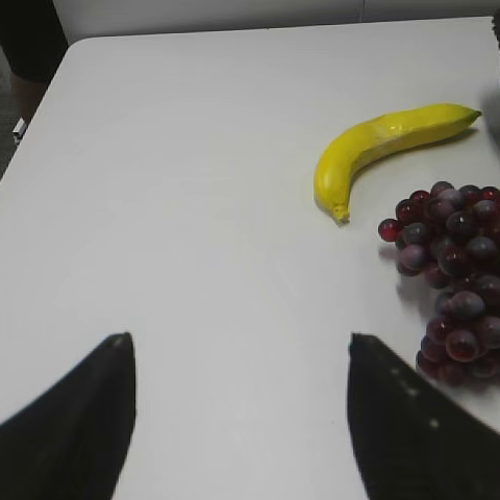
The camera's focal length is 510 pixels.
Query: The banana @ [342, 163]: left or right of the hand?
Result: Right, judging by the image.
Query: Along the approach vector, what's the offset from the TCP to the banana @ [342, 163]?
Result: 35.2cm from the fingertips.
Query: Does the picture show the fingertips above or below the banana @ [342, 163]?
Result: The fingertips appear below the banana @ [342, 163] in the picture.
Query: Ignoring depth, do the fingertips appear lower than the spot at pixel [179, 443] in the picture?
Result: No.
